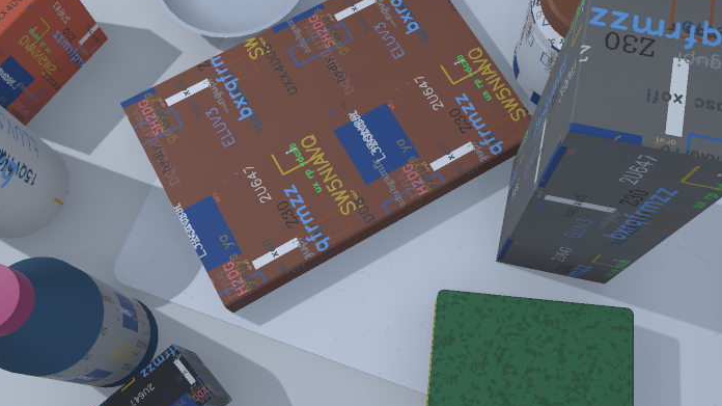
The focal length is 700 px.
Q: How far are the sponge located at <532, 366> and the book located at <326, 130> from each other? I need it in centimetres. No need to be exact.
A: ~19 cm
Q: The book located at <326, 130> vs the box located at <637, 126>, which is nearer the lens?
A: The box
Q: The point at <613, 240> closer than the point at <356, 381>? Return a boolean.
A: True
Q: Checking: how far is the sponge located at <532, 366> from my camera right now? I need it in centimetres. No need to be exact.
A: ~38 cm
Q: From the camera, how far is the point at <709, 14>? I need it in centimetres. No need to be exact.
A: ~26 cm
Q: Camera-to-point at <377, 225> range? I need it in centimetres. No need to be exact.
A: ~43 cm
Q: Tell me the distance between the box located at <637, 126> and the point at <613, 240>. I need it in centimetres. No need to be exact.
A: ~11 cm
